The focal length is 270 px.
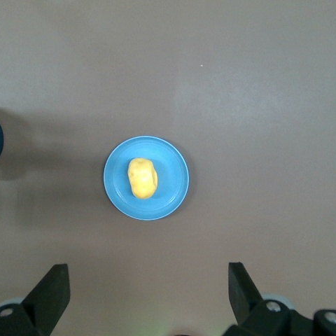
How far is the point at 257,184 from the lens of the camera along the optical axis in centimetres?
63.4

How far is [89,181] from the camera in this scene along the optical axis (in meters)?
0.660

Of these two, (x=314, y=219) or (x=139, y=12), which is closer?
(x=139, y=12)

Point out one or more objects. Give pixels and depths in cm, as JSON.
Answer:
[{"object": "plate", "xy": [117, 193], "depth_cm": 64.8}, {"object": "potato", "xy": [142, 178], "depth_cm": 59.5}]

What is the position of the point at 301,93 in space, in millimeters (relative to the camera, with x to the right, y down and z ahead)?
(297, -166, 599)

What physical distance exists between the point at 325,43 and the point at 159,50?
360 mm

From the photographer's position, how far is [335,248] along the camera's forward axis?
64.4 cm

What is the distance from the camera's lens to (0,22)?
0.620 meters

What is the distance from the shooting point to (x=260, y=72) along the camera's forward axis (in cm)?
59.9

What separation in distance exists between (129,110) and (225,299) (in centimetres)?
52.5

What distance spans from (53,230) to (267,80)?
627 millimetres

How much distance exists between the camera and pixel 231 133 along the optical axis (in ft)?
2.038

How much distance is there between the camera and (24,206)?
2.233 ft

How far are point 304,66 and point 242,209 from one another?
0.348 m

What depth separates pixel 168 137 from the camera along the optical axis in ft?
2.075

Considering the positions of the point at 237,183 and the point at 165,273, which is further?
the point at 165,273

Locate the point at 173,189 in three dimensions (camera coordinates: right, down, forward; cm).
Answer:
(1.2, 5.2, 63.9)

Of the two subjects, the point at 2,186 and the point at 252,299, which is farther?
the point at 2,186
